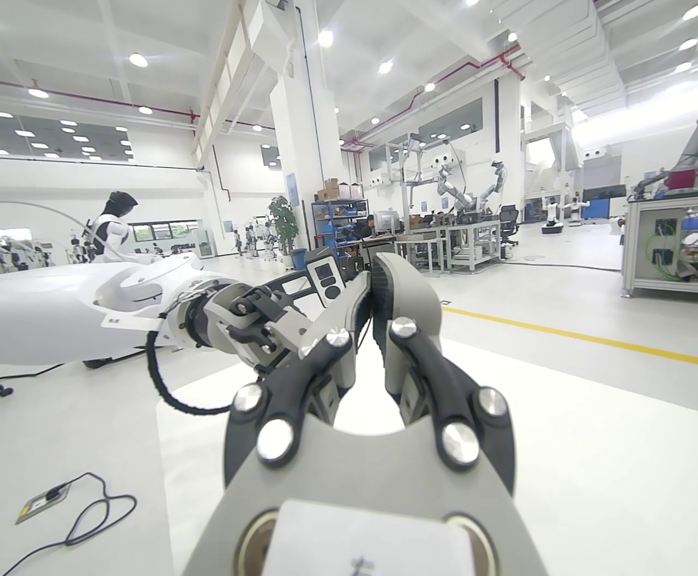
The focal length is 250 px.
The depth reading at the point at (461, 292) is 3.07 meters.
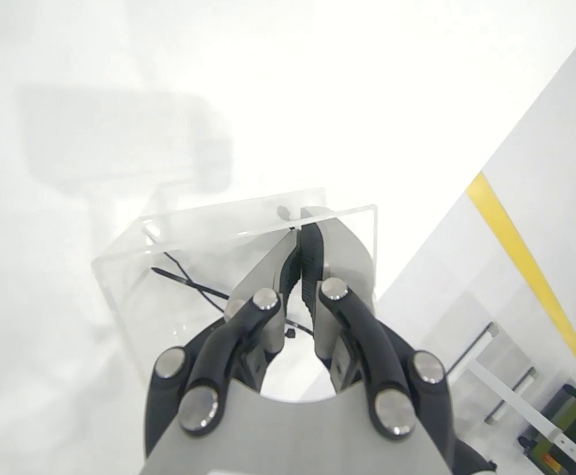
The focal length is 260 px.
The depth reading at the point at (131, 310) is 0.13 meters.
